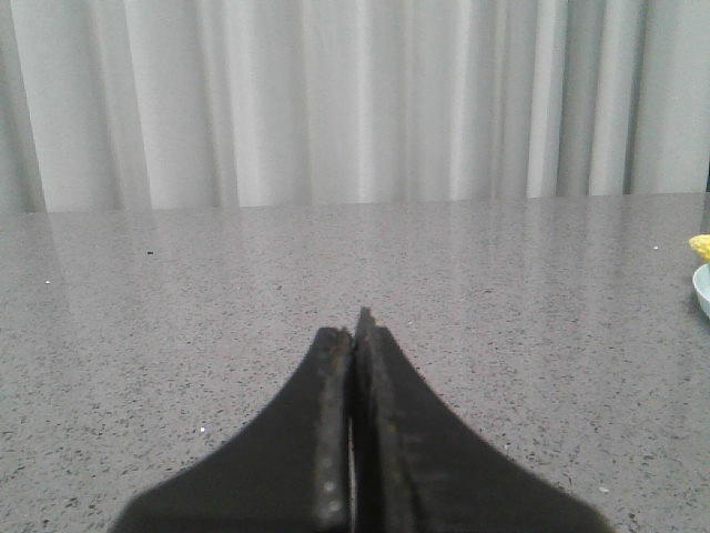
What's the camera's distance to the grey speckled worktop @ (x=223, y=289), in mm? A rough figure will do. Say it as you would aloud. Four hundred seventy-four millimetres.
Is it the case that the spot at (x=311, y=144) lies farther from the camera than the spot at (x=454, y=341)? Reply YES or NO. YES.
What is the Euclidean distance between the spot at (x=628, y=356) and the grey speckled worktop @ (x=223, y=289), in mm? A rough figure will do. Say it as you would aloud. Three hundred sixteen millimetres.
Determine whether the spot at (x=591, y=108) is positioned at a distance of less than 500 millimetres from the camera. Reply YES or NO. NO.
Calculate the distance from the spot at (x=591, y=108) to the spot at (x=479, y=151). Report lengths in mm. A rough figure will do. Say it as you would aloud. One hundred sixty-one millimetres.
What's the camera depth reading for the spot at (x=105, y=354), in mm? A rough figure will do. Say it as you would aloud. Three hundred sixty-eight millimetres.
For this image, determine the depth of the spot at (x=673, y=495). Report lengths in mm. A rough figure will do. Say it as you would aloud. Two hundred twenty-nine millimetres.
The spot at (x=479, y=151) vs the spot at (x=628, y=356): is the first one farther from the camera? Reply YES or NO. YES.
